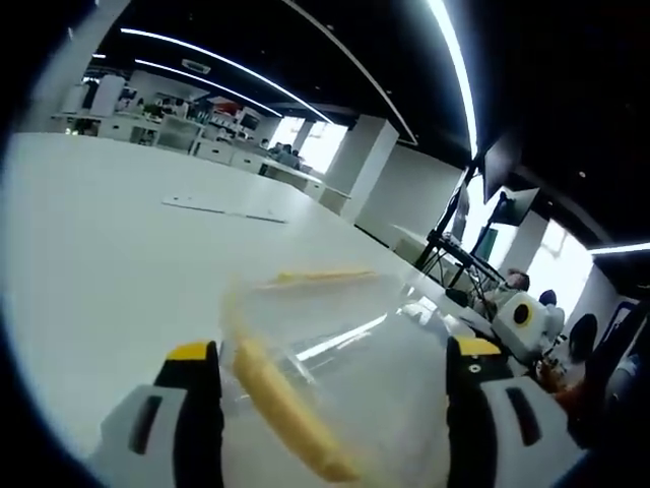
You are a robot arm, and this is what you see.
**Would you say pixel [318, 171] or pixel [255, 225] is farther from the camera?**
pixel [318, 171]

**Next, the distance between pixel [445, 88] and pixel [388, 238]. (in m)**
3.47

**What depth would a depth sensor at the camera report for pixel [283, 136] (m)?**
5.75

**What depth does the camera see pixel [369, 392] at (m)?**
0.15

**Which one is more distant from the lens: pixel [388, 238] or pixel [445, 88]?**
pixel [388, 238]

**How distant is pixel [318, 171] from pixel [268, 127] (m)?**
2.21

